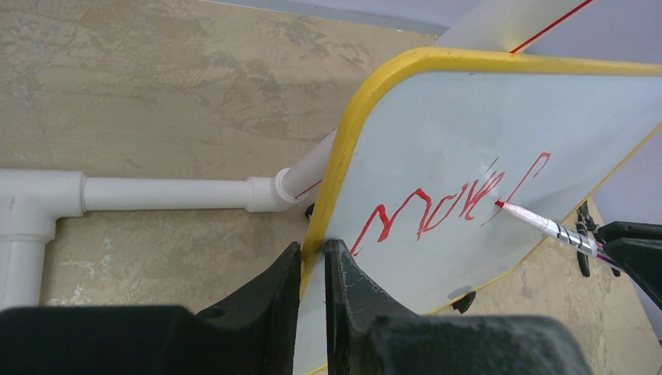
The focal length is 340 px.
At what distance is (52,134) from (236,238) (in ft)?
0.546

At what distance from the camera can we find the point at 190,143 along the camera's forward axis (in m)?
0.315

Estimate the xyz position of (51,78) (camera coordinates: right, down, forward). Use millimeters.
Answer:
(-237, -93, 276)

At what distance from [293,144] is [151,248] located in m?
0.175

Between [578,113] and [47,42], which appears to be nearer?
[578,113]

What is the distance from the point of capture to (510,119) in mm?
152

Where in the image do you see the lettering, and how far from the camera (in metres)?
[437,212], 0.184 metres

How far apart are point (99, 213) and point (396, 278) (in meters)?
0.233

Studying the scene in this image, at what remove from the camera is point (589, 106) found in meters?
0.188

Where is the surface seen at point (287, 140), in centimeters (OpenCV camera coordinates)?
(-5.4, -5.5, 37.1)

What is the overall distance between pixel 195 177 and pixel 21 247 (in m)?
0.128

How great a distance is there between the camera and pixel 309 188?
283 mm

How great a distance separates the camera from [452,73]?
0.362 ft

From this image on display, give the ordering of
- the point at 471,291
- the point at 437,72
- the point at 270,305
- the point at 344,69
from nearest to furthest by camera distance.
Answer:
the point at 270,305 < the point at 437,72 < the point at 471,291 < the point at 344,69

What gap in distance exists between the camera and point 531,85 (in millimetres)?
141

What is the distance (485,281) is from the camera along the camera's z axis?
399mm

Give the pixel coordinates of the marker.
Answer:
(546, 226)

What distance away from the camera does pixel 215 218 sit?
0.305 meters

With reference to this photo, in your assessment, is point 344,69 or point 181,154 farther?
point 344,69
